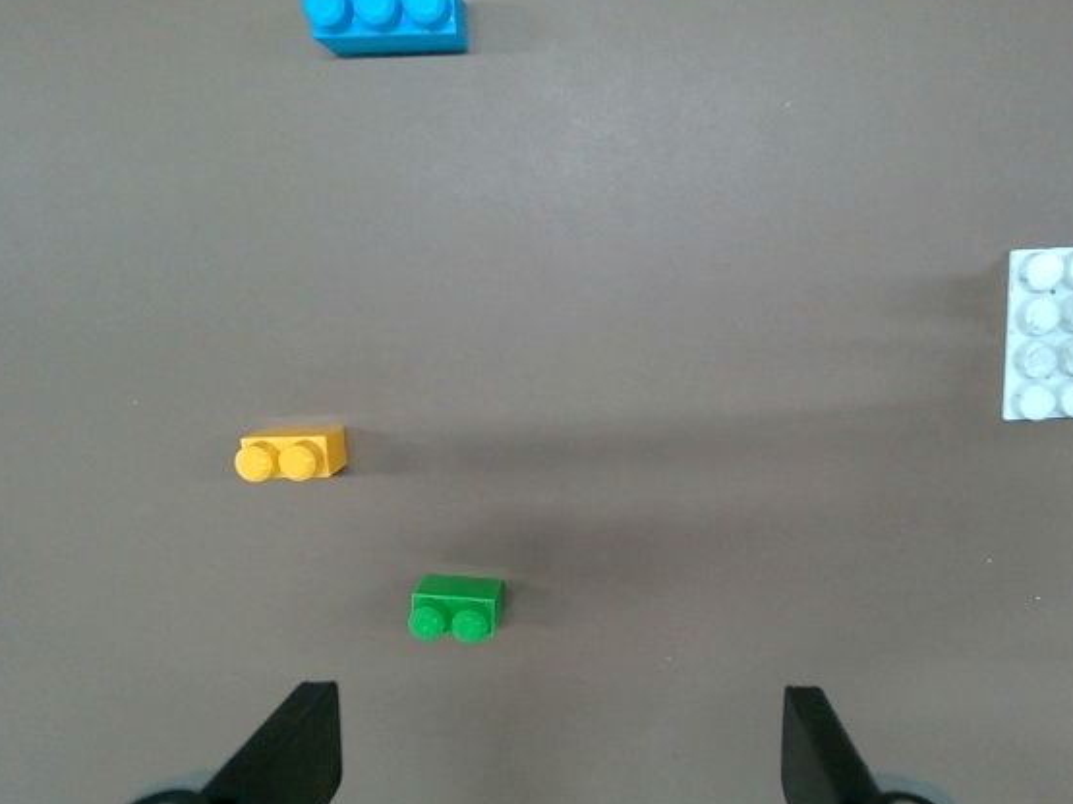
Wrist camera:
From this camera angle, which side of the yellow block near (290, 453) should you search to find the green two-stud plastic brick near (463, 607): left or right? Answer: right
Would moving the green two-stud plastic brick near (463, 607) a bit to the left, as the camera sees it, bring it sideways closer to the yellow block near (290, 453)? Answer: yes
